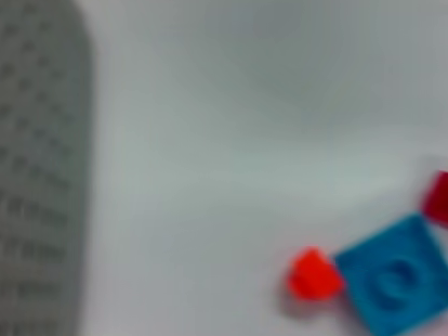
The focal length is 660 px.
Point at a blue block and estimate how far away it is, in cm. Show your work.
Position in the image: (398, 274)
Endpoints: (354, 304), (441, 254)
Size in the image = √((441 − 354)² + (304 − 254)²) = 100 px
Actual size ≈ 3.1 cm
Distance from the camera = focal length × actual size / size in the image = 660 × 3.1 / 100 = 20.5 cm
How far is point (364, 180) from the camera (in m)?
0.225
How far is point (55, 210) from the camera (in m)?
0.193
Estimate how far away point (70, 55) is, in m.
0.207
